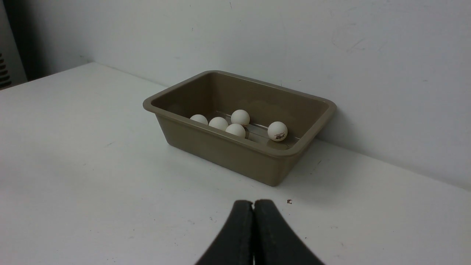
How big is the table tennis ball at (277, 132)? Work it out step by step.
Real size ~ 4.0 cm
Edges: (277, 121), (277, 141)
Apparent size = 141 - 121 = 20 px
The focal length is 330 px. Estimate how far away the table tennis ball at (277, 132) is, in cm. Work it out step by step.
Distance from the camera = focal length * real size / apparent size = 330 * 4.0 / 20 = 66.0 cm
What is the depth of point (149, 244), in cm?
45.8
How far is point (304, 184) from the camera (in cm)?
57.2
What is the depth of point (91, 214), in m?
0.50
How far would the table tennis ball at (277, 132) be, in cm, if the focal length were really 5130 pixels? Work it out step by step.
Distance from the camera = focal length * real size / apparent size = 5130 * 4.0 / 20 = 1026.0 cm
